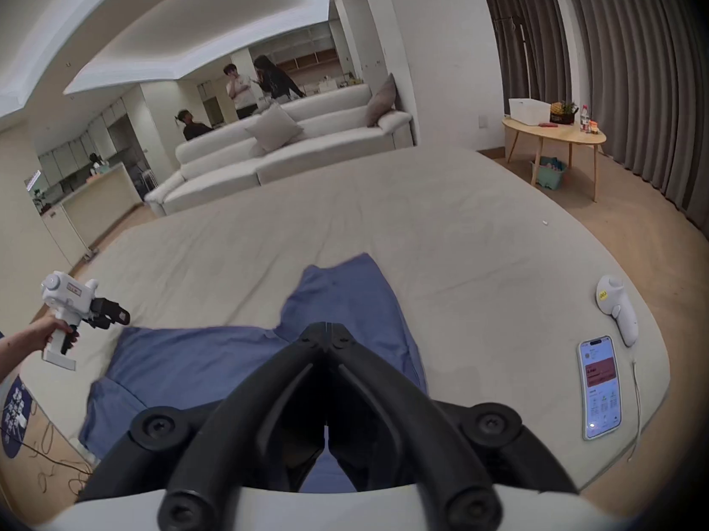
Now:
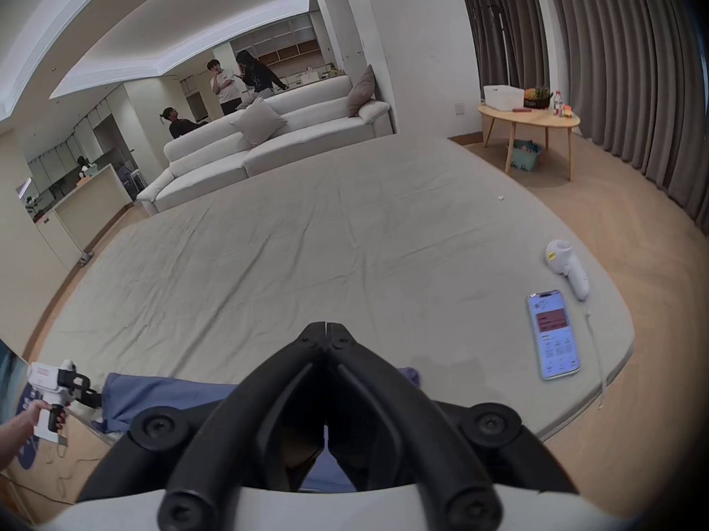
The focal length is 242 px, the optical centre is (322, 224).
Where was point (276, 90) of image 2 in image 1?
[293, 97]
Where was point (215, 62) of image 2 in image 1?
[232, 67]
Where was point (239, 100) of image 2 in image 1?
[255, 106]
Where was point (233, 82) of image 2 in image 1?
[250, 87]
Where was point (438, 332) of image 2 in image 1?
[481, 390]
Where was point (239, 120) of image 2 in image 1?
[254, 126]
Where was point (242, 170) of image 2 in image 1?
[254, 177]
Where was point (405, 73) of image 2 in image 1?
[428, 83]
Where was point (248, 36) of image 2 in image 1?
[267, 43]
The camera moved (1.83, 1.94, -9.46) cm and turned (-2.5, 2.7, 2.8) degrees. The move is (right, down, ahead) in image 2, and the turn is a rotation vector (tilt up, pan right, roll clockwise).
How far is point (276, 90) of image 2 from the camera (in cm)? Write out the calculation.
Same point in image 1: (293, 97)
Lens distortion: too large to triangulate
Depth by eye ≈ 348.5 cm
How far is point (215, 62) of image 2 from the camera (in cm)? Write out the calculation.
Same point in image 1: (232, 67)
Lens distortion: too large to triangulate
Depth by eye ≈ 333.8 cm
